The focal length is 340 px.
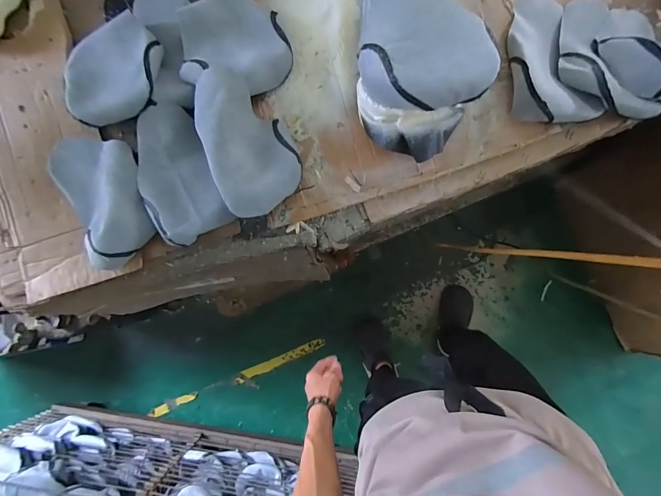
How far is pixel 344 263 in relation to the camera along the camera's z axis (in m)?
1.29

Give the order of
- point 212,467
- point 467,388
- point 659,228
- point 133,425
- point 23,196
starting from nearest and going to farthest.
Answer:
point 467,388 < point 23,196 < point 659,228 < point 212,467 < point 133,425

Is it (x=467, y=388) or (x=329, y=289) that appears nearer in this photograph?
(x=467, y=388)

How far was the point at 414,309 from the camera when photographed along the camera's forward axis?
1.41 m

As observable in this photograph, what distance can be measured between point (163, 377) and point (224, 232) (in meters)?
1.16

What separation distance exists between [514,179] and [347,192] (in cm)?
87.5

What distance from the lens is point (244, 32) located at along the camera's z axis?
70.4cm

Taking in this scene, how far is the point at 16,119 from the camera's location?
723 mm

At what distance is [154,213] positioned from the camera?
2.144 ft

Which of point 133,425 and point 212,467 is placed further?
point 133,425

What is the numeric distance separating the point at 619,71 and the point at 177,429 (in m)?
1.67

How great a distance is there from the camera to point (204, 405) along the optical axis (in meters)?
1.44

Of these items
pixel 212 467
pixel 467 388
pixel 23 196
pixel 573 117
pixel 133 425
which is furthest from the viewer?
pixel 133 425

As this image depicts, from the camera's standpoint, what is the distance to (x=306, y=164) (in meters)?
0.69

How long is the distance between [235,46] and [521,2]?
592 millimetres

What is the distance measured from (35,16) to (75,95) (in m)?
0.25

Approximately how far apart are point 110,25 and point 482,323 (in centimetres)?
146.6

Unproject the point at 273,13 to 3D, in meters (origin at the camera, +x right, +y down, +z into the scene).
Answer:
(-0.118, -0.488, 0.714)

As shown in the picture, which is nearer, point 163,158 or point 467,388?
point 467,388

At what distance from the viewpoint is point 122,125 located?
713mm

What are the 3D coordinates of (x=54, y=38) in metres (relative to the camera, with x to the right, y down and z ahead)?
(-0.587, -0.447, 0.732)

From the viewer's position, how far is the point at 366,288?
4.601 ft

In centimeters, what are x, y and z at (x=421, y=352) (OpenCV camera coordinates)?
(36.7, 42.1, 138.9)
